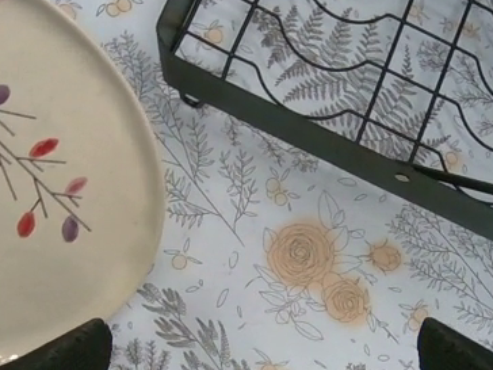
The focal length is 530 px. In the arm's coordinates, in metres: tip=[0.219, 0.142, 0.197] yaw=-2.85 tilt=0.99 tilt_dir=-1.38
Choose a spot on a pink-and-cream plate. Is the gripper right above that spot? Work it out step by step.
Pink-and-cream plate: at (0, 191)
Spot straight below the gripper: (224, 326)
Error right in the image ≈ -0.106 m
Error up in the image ≈ 0.060 m
Image right, in the arm's axes = (cos(yaw), sin(yaw)) = (cos(-2.85), sin(-2.85)) = (-0.958, -0.287)
Image up, in the arm's axes = (-sin(yaw), cos(yaw)) = (0.287, -0.958)
Move = error right × image right + error up × image up = -0.106 × (-0.958, -0.287) + 0.060 × (0.287, -0.958) = (0.119, -0.027) m
Target = tip + move = (0.219, 0.142) + (0.119, -0.027) = (0.338, 0.115) m
Length of the move = √(0.119² + (-0.027)²) = 0.122 m
Lined up (within 0.02 m)? 0.122 ≥ 0.02, so no
